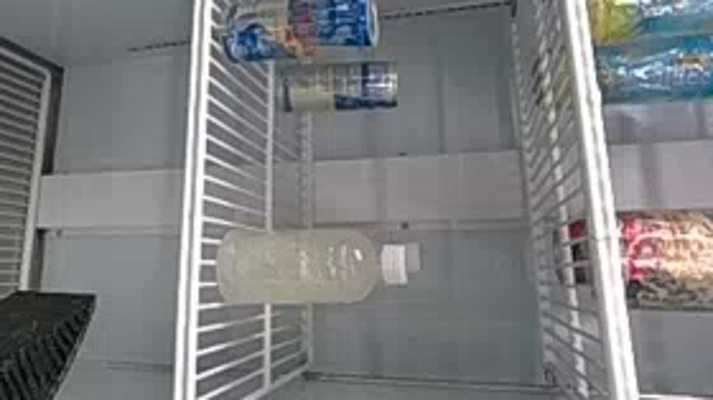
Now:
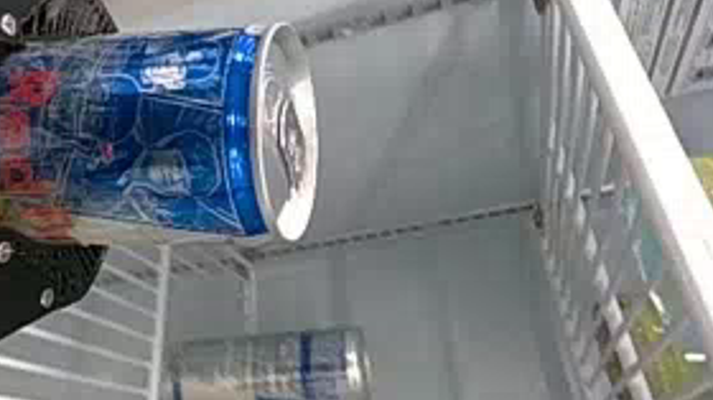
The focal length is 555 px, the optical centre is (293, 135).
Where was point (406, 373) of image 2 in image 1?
[411, 107]
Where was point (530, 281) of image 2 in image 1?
[500, 53]
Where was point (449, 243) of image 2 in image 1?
[450, 25]
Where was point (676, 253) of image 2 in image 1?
out of view
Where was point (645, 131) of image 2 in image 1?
out of view
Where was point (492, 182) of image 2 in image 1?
out of view
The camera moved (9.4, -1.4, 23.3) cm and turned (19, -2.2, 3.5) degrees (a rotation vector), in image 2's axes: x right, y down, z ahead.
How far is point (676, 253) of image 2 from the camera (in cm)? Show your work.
In image 1: out of view, so can't triangulate
Depth by eye ≈ 14.5 cm
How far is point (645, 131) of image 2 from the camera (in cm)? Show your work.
In image 1: out of view, so can't triangulate
Depth by eye ≈ 16.2 cm
